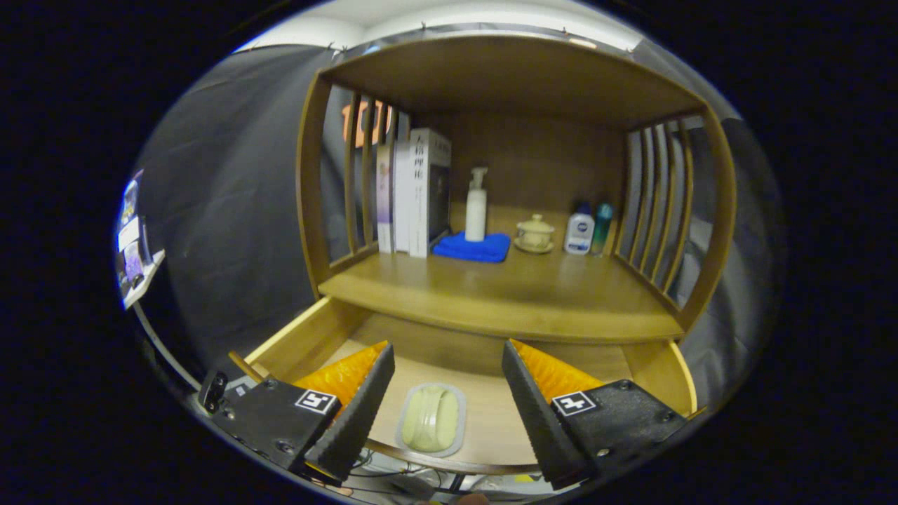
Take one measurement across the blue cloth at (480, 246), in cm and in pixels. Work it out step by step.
True span: about 13.9 cm
Endpoints: (436, 245), (508, 248)
Apparent span = sqrt((508 - 436)^2 + (248 - 245)^2) = 72 px
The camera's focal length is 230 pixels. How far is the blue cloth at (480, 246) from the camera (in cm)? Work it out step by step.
Depth = focal length * true span / apparent span = 230 * 13.9 / 72 = 44.4 cm
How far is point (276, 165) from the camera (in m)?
0.751
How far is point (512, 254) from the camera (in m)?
0.450
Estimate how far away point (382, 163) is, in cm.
37.3
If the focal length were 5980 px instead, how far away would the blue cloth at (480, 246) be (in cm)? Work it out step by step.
Depth = focal length * true span / apparent span = 5980 * 13.9 / 72 = 1154.5 cm
